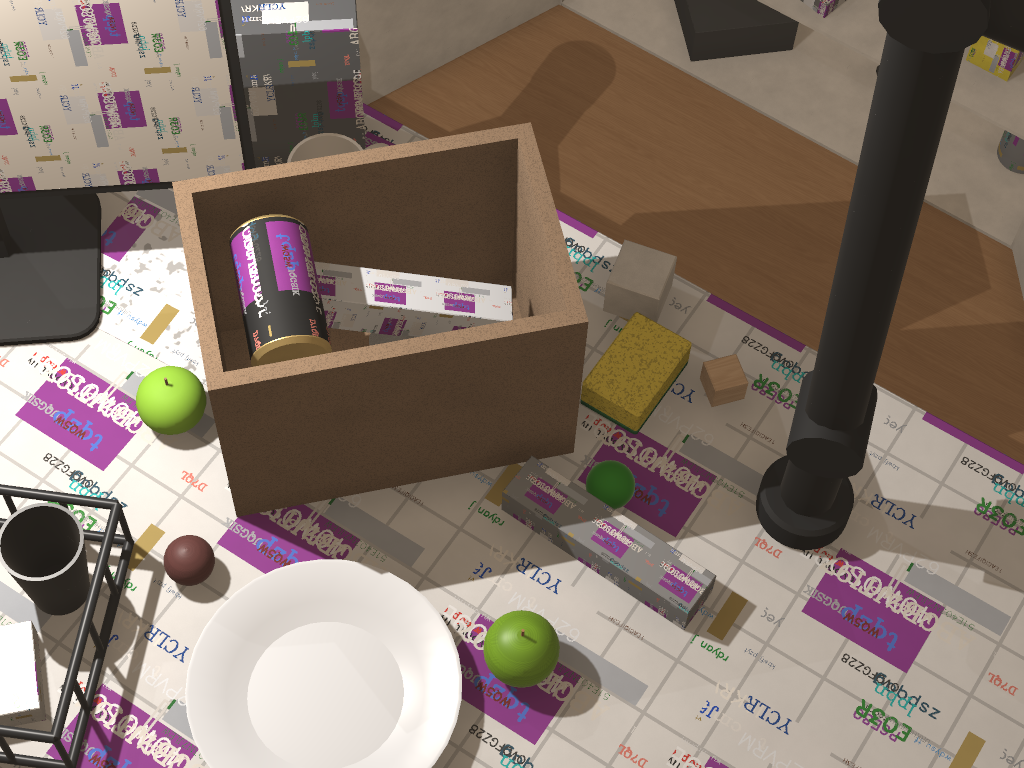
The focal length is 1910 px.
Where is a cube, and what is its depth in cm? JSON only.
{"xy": [639, 281], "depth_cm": 172.3}
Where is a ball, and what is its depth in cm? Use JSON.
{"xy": [611, 483], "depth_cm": 163.1}
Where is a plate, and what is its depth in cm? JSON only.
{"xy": [324, 673], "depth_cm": 157.8}
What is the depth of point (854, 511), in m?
1.670
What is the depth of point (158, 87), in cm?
156.2
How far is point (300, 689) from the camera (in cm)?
157.1
